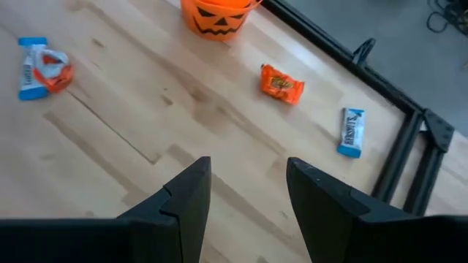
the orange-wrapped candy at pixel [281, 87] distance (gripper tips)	29.8 cm
